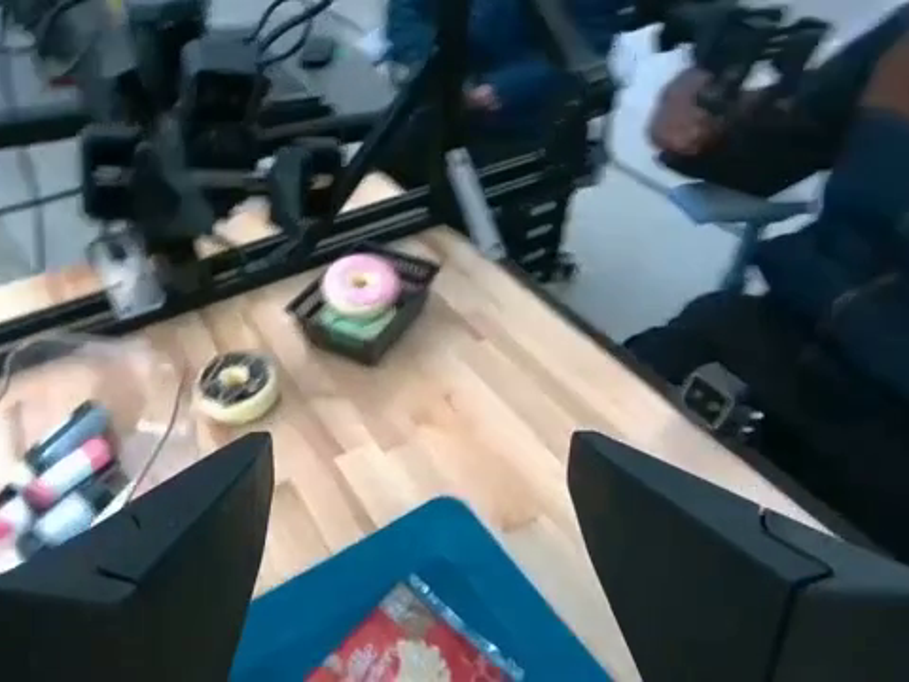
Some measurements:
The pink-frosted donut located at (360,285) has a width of 0.09 m.
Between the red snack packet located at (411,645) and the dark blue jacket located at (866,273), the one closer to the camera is the red snack packet.
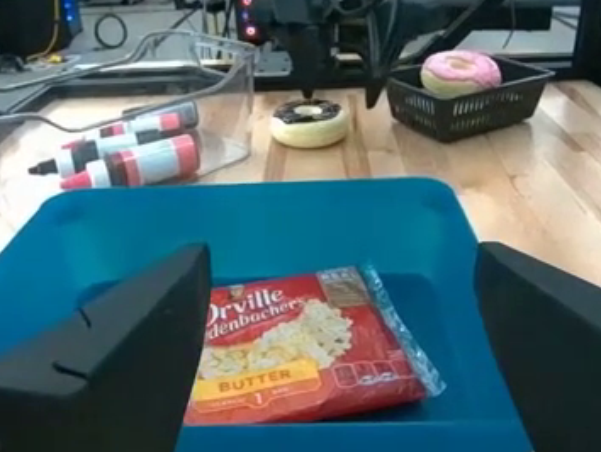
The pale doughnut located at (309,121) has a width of 0.08 m.
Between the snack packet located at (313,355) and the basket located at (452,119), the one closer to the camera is the snack packet.
